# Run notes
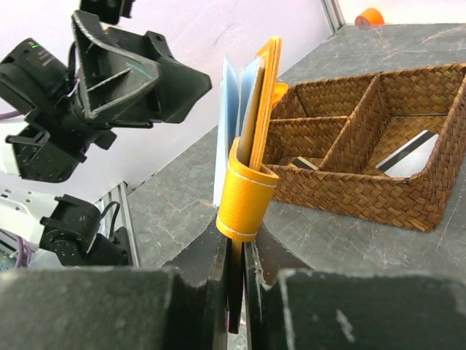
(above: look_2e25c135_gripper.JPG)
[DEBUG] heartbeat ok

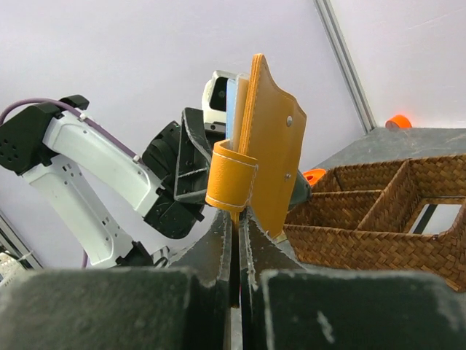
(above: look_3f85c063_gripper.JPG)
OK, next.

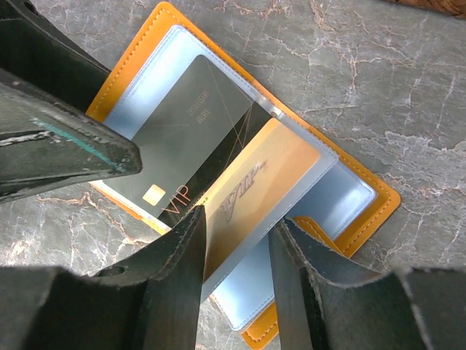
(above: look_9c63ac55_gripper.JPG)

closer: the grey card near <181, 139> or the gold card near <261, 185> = gold card
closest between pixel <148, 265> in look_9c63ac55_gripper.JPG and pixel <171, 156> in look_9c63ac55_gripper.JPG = pixel <148, 265> in look_9c63ac55_gripper.JPG
